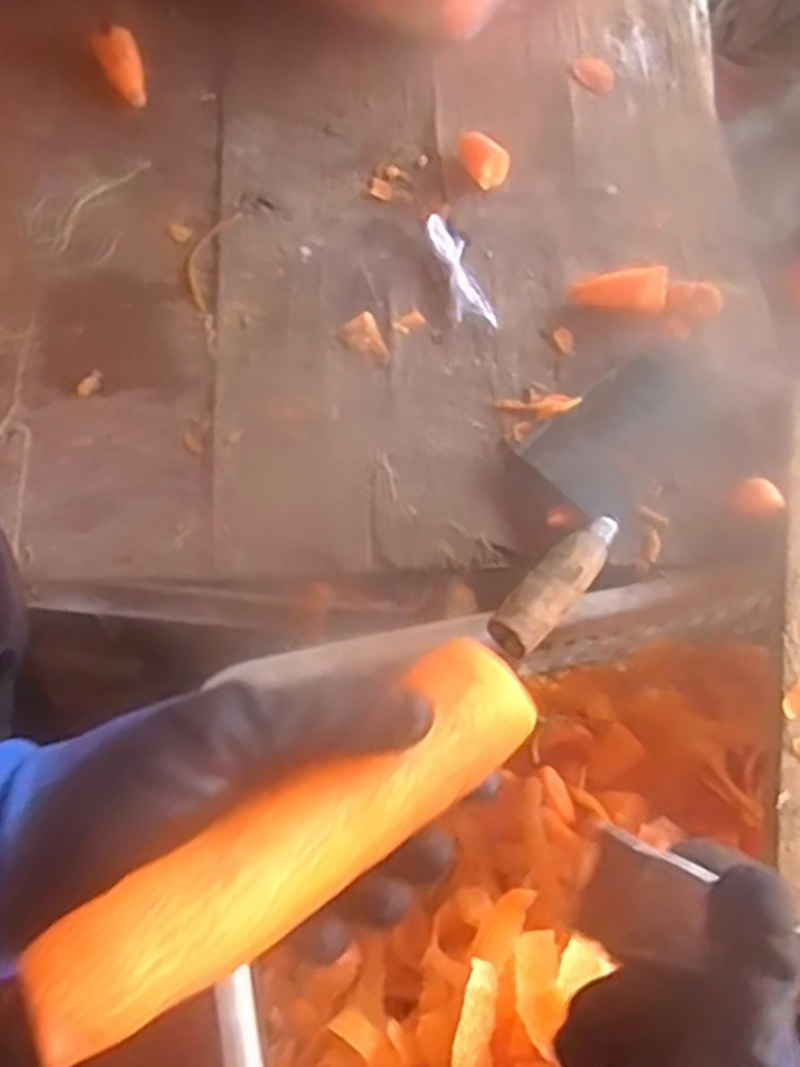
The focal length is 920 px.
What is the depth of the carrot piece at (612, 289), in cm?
63.1
